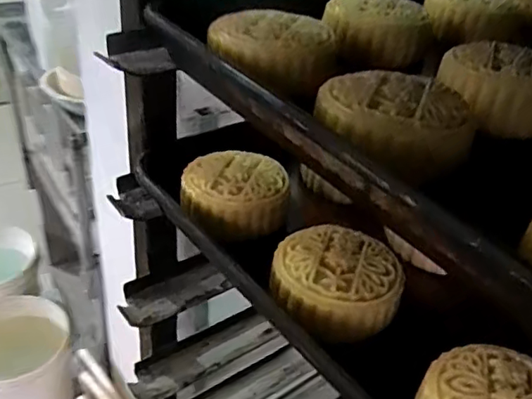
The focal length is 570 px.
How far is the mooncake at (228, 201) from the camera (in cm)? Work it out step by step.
Edges: (180, 196), (289, 196)
Physical span: about 6.9 cm
Span in the image = 289 - 180 = 109 px
Distance = focal length * physical span / span in the image = 570 * 6.9 / 109 = 36.1 cm
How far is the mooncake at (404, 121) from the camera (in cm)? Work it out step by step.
Edges: (330, 78), (456, 165)
Physical span: about 6.5 cm
Span in the image = sqrt((456 - 330)^2 + (165 - 78)^2) = 153 px
Distance = focal length * physical span / span in the image = 570 * 6.5 / 153 = 24.2 cm
